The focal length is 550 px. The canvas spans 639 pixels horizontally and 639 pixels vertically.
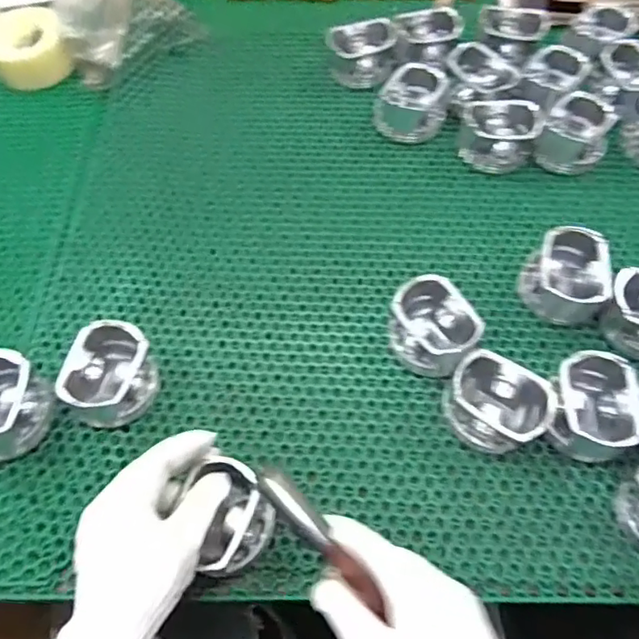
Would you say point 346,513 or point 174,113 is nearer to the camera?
point 346,513

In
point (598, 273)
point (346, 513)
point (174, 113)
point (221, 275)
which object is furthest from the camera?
point (174, 113)

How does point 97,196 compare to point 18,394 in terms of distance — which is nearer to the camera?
point 18,394

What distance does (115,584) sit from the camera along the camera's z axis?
347 mm

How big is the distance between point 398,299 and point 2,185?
45.4cm

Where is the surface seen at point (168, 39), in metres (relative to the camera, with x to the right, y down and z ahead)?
(-0.187, -0.346, 0.683)

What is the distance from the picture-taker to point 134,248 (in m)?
0.555

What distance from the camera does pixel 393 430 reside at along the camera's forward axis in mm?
462

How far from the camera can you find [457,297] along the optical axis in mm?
468

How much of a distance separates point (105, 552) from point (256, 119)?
1.576 feet

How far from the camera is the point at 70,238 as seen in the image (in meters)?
0.559

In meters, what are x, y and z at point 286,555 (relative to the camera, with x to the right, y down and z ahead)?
(-0.025, 0.178, 0.416)

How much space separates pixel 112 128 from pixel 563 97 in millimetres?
502

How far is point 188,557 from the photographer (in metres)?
0.357

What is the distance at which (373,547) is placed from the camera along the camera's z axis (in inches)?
13.93

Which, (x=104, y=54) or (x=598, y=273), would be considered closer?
(x=598, y=273)

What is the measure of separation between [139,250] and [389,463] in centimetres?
31.8

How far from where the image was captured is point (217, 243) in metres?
0.558

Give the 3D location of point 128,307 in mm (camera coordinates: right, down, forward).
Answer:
(-180, -11, 521)

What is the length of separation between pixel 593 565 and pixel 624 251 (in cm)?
29.6

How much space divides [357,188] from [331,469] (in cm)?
29.6

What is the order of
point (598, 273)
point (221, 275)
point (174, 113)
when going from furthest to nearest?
1. point (174, 113)
2. point (221, 275)
3. point (598, 273)

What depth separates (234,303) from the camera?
0.522 metres
